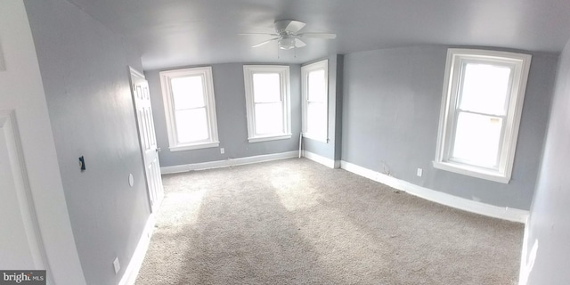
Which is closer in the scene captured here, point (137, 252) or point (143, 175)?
point (137, 252)

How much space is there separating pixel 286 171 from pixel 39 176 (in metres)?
4.03

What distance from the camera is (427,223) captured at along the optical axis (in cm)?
286

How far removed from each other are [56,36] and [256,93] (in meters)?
4.08

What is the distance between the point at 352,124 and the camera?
15.0 feet

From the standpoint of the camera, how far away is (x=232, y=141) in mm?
5312

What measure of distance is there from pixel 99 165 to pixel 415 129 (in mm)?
3747

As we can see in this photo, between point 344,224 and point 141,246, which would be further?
point 344,224

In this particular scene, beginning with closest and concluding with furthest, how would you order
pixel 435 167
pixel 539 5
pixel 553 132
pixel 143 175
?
pixel 539 5 < pixel 553 132 < pixel 143 175 < pixel 435 167

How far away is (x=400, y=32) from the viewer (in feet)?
8.38

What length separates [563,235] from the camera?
45.1 inches

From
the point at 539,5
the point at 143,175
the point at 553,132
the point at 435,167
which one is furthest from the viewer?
the point at 435,167

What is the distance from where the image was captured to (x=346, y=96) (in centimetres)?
462

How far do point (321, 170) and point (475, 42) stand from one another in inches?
121

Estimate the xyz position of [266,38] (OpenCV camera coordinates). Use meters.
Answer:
(-0.21, -1.22, 2.81)

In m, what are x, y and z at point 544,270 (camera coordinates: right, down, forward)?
(1.45, 0.72, 1.34)

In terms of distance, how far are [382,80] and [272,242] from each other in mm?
3018

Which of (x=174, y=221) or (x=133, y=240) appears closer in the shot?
(x=133, y=240)

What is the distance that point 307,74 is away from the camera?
17.7 ft

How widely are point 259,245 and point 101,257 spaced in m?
1.38

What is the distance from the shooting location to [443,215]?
3.00m

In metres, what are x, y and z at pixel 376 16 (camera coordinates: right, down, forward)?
(0.75, -1.04, 1.97)

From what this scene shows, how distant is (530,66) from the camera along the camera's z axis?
2562mm
